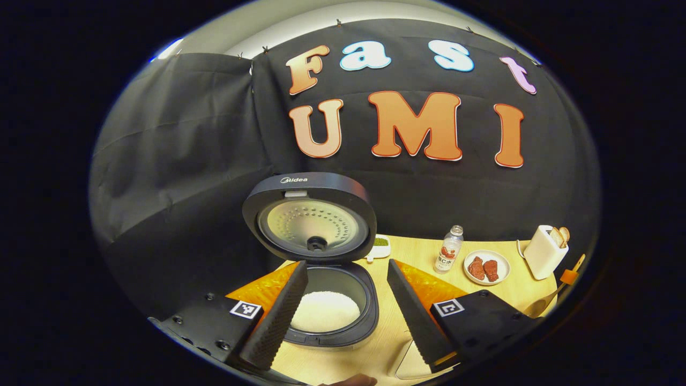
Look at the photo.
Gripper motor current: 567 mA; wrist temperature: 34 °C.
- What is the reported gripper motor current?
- 567 mA
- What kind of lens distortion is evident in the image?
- Strong fisheye distortion
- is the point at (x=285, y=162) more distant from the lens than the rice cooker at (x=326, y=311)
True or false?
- true
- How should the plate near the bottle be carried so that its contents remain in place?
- Keep it level and move it slowly so that nothing slides off.
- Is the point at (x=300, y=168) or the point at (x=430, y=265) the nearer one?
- That would be the point at (x=430, y=265).
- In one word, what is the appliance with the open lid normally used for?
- Cooking
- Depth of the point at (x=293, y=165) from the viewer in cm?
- Maybe 100.5 centimeters.
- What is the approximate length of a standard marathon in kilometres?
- About 42.2 kilometres
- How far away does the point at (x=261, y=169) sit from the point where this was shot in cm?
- Looks like 93.9 centimeters.
